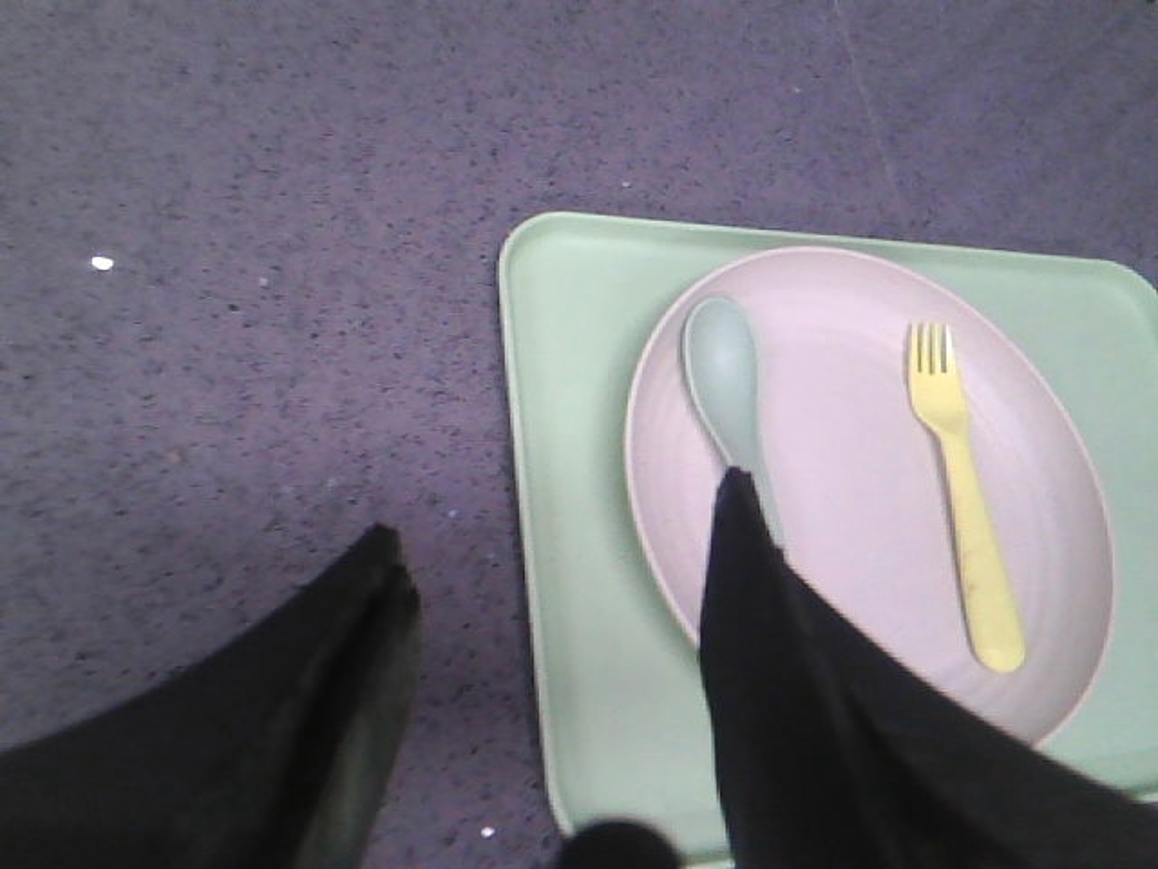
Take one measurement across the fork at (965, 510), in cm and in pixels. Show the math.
True size ~ 16.2 cm
Opposite edges: (919, 322), (1004, 670)
Size in the image = sqrt((1004 - 919)**2 + (670 - 322)**2) = 358 px
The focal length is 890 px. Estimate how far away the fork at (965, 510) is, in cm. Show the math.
Distance = focal length * true size / size in the image = 890 * 16.2 / 358 = 40.3 cm
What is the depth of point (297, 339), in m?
0.346
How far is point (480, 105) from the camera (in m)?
0.417
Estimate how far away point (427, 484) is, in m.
0.338
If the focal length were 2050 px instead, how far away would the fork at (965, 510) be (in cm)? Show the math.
Distance = focal length * true size / size in the image = 2050 * 16.2 / 358 = 92.8 cm
